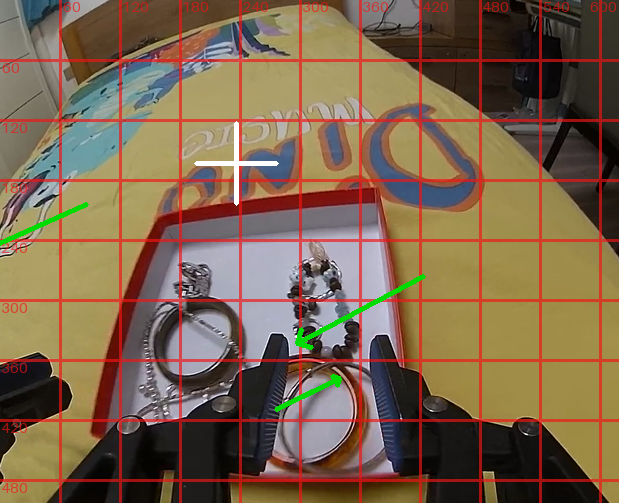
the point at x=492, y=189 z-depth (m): 0.283
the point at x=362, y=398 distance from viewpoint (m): 0.174
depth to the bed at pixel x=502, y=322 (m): 0.191
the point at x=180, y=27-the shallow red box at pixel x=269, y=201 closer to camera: shallow red box at pixel x=269, y=201
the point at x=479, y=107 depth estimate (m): 1.415
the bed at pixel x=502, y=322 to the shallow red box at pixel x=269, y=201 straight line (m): 0.205
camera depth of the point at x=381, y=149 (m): 0.343
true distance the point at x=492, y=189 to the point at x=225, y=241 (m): 0.267
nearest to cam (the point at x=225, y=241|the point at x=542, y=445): point at x=542, y=445
